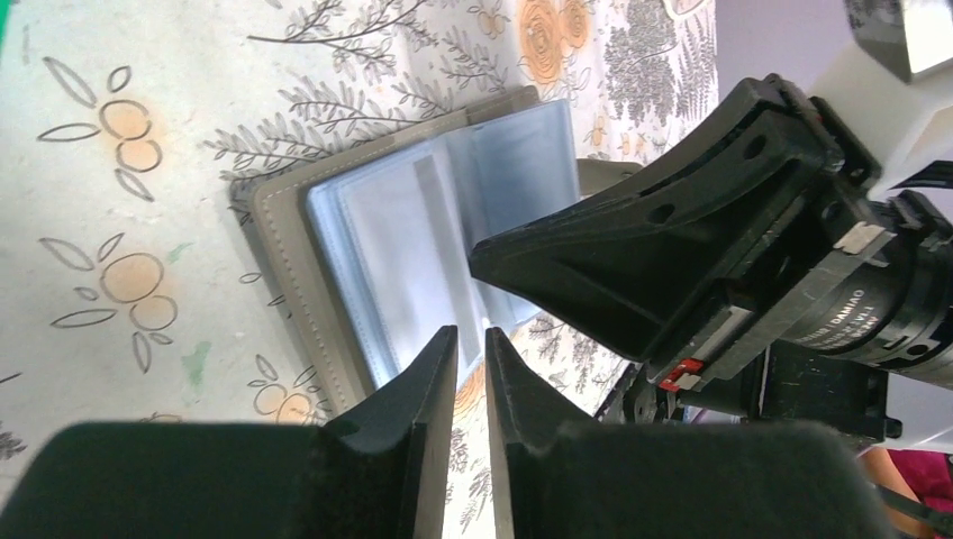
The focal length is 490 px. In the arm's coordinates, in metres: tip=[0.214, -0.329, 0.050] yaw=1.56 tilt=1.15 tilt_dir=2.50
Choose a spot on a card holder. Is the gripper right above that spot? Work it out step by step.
Card holder: at (401, 213)
Where the gripper would land: (402, 325)
Error right in the picture ~ -0.002 m
Error up in the picture ~ 0.039 m
Picture right, in the arm's axes = (cos(yaw), sin(yaw)) = (cos(1.56), sin(1.56)) = (0.011, 1.000)
Picture up, in the arm's axes = (-sin(yaw), cos(yaw)) = (-1.000, 0.011)
Move = error right * picture right + error up * picture up = -0.002 * (0.011, 1.000) + 0.039 * (-1.000, 0.011) = (-0.039, -0.002) m
Target = tip + move = (0.214, -0.329) + (-0.039, -0.002) = (0.175, -0.331) m
Length of the move = sqrt((-0.039)**2 + (-0.002)**2) = 0.039 m
Lined up (within 0.02 m)? 0.039 >= 0.02, so no
